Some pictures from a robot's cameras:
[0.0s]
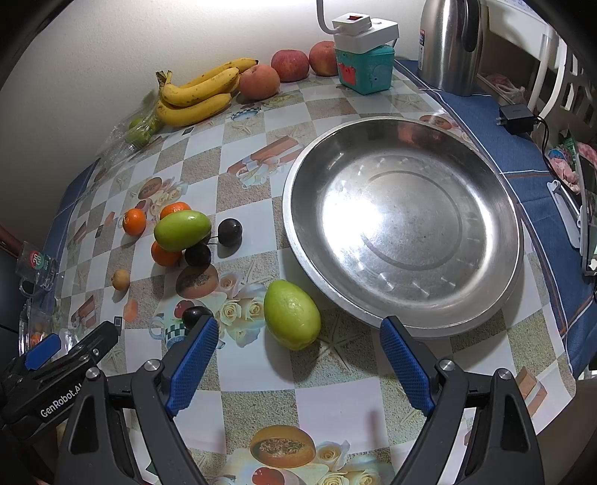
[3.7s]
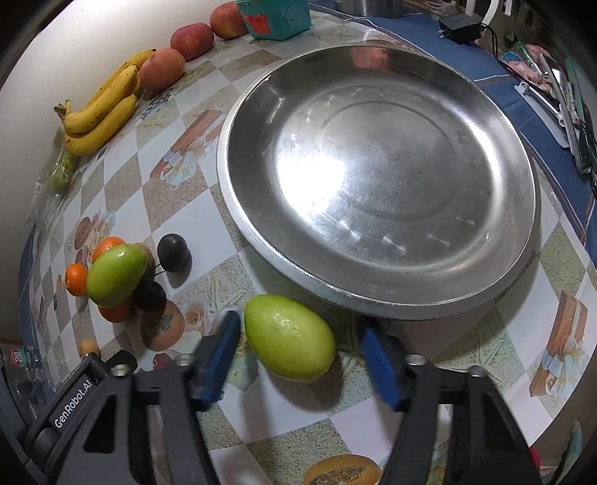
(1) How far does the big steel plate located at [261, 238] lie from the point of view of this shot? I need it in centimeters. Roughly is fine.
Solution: About 11 cm.
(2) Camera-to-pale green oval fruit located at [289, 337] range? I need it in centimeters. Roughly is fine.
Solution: About 10 cm.
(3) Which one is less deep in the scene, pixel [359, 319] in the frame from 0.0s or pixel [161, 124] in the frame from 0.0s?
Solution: Pixel [359, 319] in the frame from 0.0s.
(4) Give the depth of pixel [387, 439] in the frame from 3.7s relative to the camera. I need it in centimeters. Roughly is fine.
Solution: About 10 cm.
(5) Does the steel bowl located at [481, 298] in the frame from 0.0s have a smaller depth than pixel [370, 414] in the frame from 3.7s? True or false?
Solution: False.
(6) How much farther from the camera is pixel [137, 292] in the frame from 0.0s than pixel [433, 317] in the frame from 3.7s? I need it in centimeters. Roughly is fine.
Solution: 14 cm.
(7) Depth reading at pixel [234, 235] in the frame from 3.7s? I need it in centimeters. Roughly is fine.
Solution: About 15 cm.
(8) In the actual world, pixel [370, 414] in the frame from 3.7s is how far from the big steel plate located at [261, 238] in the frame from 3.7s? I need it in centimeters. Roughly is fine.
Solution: About 12 cm.
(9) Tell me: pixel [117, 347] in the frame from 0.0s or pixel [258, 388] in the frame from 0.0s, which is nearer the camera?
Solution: Pixel [258, 388] in the frame from 0.0s.
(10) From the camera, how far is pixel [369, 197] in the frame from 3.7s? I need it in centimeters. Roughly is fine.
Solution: About 14 cm.
